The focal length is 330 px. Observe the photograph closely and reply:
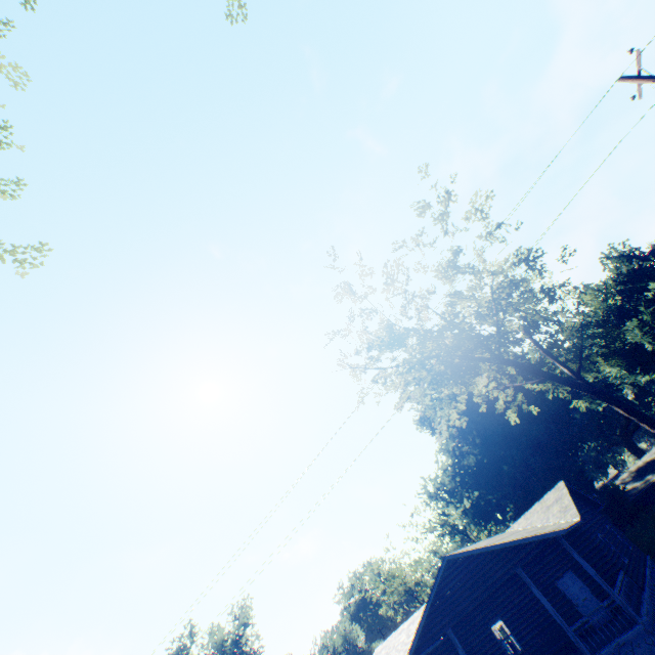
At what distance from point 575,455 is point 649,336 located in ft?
62.9

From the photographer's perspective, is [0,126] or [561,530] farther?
[561,530]

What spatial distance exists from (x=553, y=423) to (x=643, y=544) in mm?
15282

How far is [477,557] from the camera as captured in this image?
16734 millimetres

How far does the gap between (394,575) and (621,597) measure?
64.8 m

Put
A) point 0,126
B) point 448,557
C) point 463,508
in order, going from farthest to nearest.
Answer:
point 463,508 > point 448,557 > point 0,126

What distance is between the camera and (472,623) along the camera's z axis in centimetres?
2005

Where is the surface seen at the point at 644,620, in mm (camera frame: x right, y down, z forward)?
(12188, 11282, 12602)

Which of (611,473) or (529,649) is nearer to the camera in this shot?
(529,649)

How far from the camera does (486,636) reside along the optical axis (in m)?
19.4

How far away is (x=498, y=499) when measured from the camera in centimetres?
3766

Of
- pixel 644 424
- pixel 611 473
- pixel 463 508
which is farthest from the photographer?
pixel 611 473

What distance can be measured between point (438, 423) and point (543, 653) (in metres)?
27.0

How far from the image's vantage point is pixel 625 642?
501 inches

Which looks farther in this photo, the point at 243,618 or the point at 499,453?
the point at 243,618

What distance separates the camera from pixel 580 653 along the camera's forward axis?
49.9ft

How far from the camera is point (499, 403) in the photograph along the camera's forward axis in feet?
77.0

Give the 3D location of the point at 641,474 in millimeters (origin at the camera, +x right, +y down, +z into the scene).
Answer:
(38163, 17867, 39844)

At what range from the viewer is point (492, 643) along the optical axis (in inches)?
754

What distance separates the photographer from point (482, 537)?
6488cm

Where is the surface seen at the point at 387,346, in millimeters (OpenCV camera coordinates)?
(3316, 1049, 18141)

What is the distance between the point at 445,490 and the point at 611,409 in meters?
53.6

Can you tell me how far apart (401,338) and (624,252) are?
60.0 m
